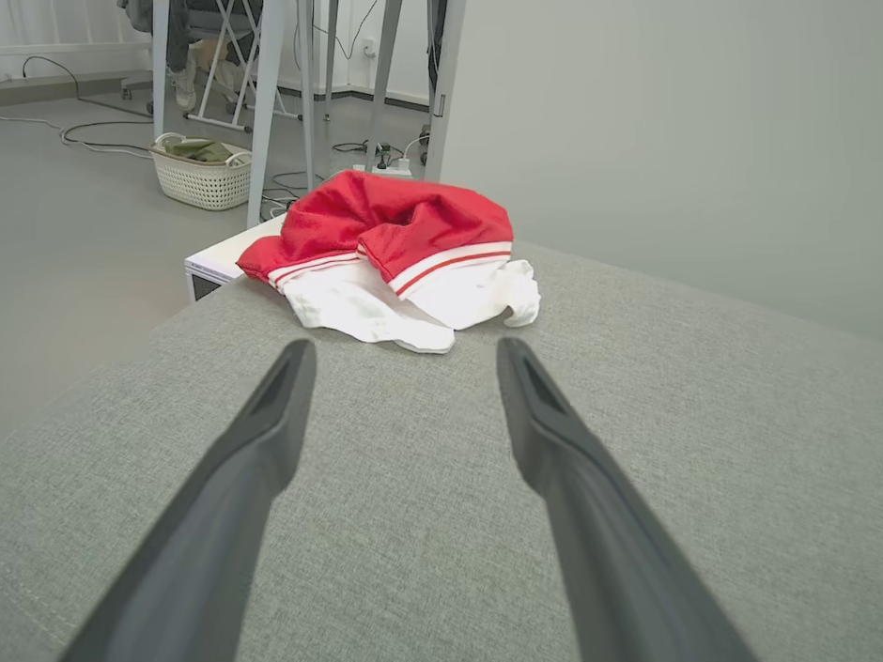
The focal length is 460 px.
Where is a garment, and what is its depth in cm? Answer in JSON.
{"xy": [383, 261], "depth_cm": 32.9}
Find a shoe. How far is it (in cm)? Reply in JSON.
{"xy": [183, 78], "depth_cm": 227.2}
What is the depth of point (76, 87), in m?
2.387
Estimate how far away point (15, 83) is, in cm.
219.3
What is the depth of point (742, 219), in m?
0.599
